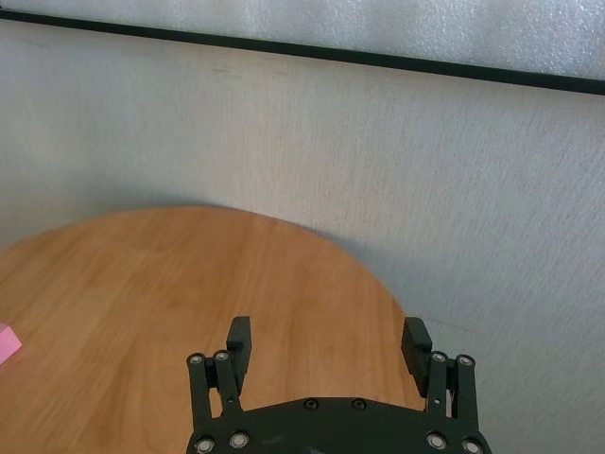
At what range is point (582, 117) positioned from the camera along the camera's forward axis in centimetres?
35.1

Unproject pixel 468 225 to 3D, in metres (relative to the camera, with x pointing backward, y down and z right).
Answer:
(-0.457, -0.004, 0.204)

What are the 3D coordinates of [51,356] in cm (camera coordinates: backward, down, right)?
(-36.4, 12.5, -24.7)

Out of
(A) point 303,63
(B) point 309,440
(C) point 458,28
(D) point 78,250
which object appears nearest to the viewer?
(B) point 309,440

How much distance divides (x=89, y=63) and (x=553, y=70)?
570mm

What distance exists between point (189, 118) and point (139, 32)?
117mm

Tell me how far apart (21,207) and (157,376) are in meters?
0.695

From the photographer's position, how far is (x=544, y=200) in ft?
1.334

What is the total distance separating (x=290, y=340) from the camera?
387 mm

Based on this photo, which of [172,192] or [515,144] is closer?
[515,144]

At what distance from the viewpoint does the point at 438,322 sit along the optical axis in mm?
562

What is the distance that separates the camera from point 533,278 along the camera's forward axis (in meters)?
0.465

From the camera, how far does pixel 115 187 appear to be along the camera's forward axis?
0.659 meters

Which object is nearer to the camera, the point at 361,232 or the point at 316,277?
the point at 316,277

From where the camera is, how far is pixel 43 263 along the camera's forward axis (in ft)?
1.536

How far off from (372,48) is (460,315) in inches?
15.13

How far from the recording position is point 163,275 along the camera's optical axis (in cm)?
45.9

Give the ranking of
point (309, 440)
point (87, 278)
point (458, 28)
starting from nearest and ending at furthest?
point (309, 440) → point (458, 28) → point (87, 278)

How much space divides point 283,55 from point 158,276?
0.301 m

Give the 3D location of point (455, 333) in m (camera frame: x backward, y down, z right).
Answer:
(-0.563, 0.158, 0.232)

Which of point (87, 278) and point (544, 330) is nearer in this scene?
point (87, 278)

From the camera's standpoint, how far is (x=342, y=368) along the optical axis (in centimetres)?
36.3

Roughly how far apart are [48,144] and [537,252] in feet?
2.585
